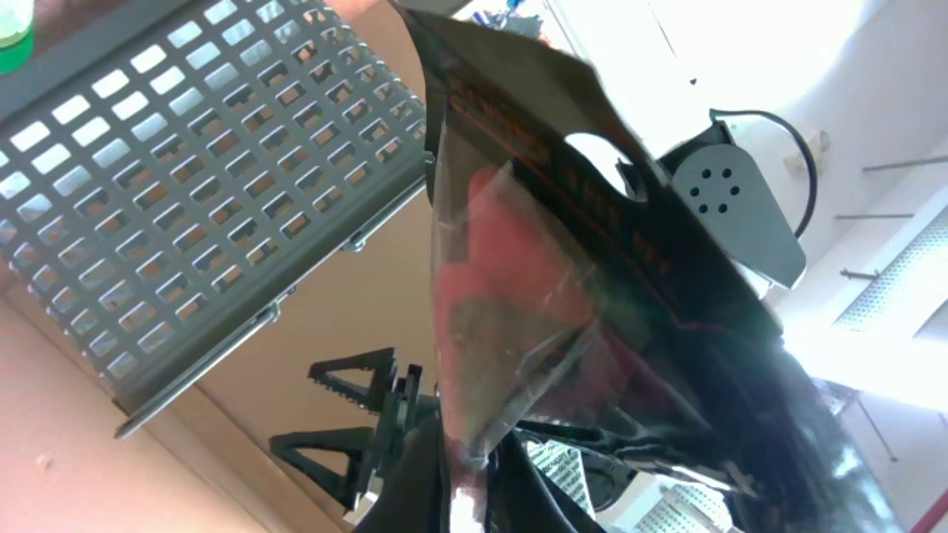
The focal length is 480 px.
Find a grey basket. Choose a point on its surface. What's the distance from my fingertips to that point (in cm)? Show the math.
Where the fingertips would meet: at (468, 441), depth ≈ 9.5 cm
Grey basket: at (218, 157), depth ≈ 40.2 cm
Ahead = object depth − fingertip depth = 40.2 − 9.5 = 30.7 cm
Right of the fingertips ≈ -21.1 cm
Down from the fingertips ≈ -12.6 cm
Distance = √(ahead² + right² + down²) = √(30.7² + (-21.1)² + (-12.6)²) = 39.3 cm
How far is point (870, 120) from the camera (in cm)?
279.4
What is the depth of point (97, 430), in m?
0.706
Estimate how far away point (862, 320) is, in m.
2.733
